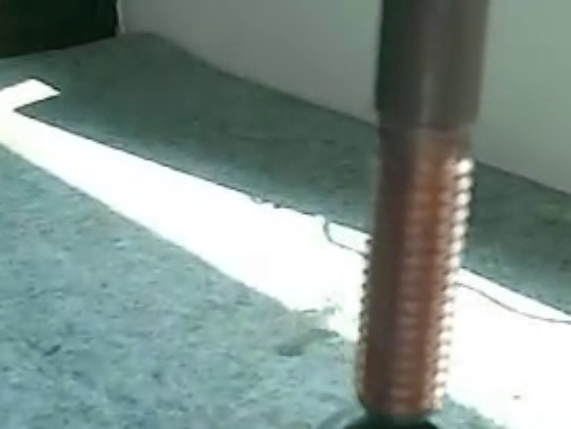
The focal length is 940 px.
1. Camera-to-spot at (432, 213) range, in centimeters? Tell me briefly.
Close to 10.2 centimeters.
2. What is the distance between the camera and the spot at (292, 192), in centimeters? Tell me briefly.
Approximately 53.1 centimeters.
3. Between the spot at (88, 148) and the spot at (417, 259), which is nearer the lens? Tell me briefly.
The spot at (417, 259) is nearer the lens.
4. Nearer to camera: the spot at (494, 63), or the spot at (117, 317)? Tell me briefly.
The spot at (117, 317) is the nearer one.
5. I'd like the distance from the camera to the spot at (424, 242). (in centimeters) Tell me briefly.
About 10.3 centimeters.
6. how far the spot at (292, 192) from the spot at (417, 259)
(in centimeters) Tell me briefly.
Just about 42.8 centimeters.
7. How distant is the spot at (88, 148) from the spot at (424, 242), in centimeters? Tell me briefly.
Estimated: 49.8 centimeters.
